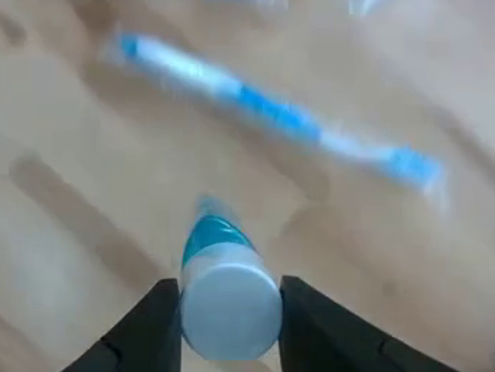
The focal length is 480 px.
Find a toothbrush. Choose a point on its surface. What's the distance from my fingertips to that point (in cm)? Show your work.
Where the fingertips would meet: at (237, 304), depth ≈ 10.9 cm
Toothbrush: at (147, 54), depth ≈ 25.5 cm
Ahead = object depth − fingertip depth = 25.5 − 10.9 = 14.6 cm
Right of the fingertips ≈ -3.5 cm
Down from the fingertips ≈ -11.0 cm
Total distance = √(ahead² + right² + down²) = √(14.6² + (-3.5)² + (-11.0)²) = 18.6 cm
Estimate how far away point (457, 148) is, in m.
0.266
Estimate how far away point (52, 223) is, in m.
0.250
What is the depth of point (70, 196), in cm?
25.1
